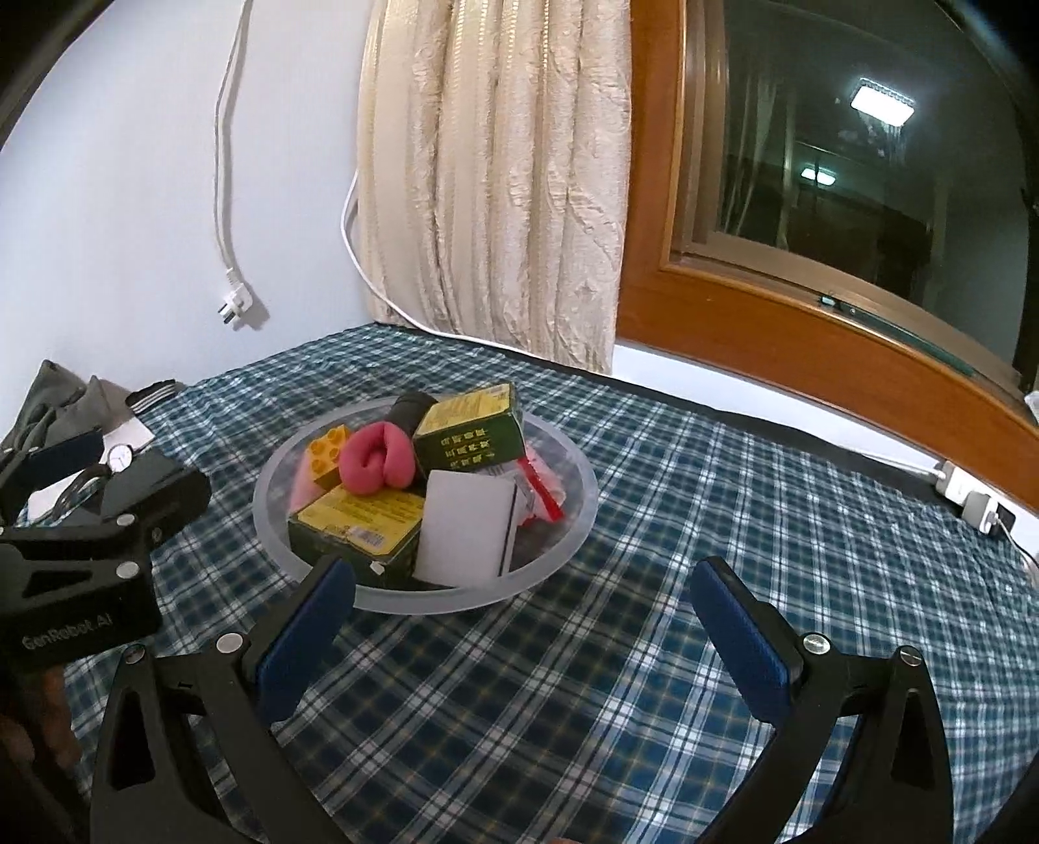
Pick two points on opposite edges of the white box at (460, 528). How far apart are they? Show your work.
Actual size ≈ 4.9 cm
Opposite edges: (422, 523), (514, 537)
Apparent size = sqrt((514 - 422)^2 + (537 - 523)^2) = 93 px
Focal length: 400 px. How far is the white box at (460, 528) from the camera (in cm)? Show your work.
Depth = focal length * actual size / apparent size = 400 * 4.9 / 93 = 21.1 cm
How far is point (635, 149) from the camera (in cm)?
38.0
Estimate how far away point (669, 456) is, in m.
0.36
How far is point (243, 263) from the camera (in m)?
0.43
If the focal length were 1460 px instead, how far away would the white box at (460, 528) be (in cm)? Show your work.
Depth = focal length * actual size / apparent size = 1460 * 4.9 / 93 = 76.9 cm
